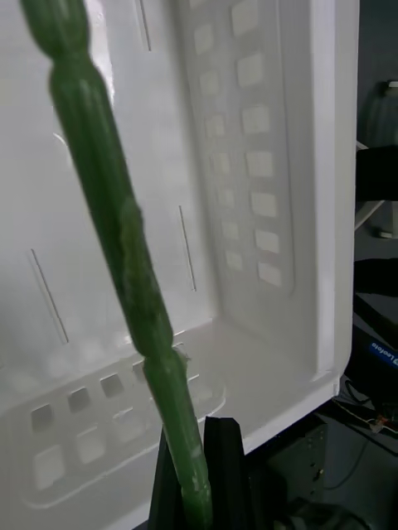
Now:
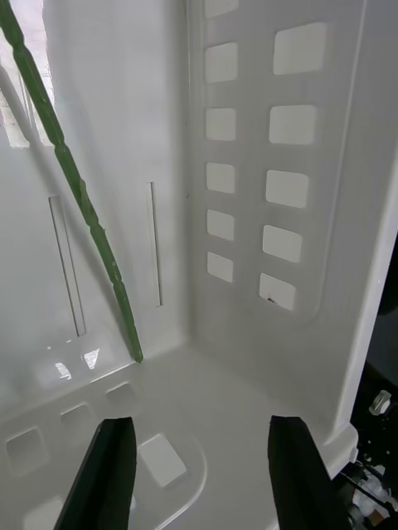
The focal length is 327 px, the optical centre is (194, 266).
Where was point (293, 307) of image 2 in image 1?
[280, 284]
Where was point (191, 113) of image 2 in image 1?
[202, 156]
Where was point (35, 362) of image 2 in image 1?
[114, 330]
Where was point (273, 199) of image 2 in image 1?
[257, 211]
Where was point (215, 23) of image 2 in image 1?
[208, 100]
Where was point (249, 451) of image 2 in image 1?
[257, 385]
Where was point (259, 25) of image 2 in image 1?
[233, 103]
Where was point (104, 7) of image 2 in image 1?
[138, 105]
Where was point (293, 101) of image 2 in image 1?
[258, 149]
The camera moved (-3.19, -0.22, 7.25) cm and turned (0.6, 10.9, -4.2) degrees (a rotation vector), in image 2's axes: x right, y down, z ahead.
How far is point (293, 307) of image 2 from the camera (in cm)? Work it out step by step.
Match in image 1: (280, 284)
Lens distortion: small
Without the rotation = (280, 284) rotated by (-0.6, -10.9, 4.2) degrees = (214, 291)
Shift in x = 214 − 293 = -79 px
Pixels from centre = 214 − 194 = 20 px
Depth = (focal length × move right − pixels from centre × move ahead) / shift = (327 × (-3.19) − 20 × 7.25) / (-79) = (-1043.13 − 145) / (-79) = -1188.13 / (-79) = 15.0 cm
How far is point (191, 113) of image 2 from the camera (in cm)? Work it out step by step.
Match in image 1: (202, 156)
Lens distortion: small
Without the rotation = (202, 156) rotated by (-0.6, -10.9, 4.2) degrees = (147, 157)
Shift in x = 147 − 191 = -44 px
Pixels from centre = 147 − 194 = -47 px
Depth = (focal length × move right − pixels from centre × move ahead) / shift = (327 × (-3.19) − (-47) × 7.25) / (-44) = (-1043.13 − (-340.75)) / (-44) = -702.38 / (-44) = 16.0 cm
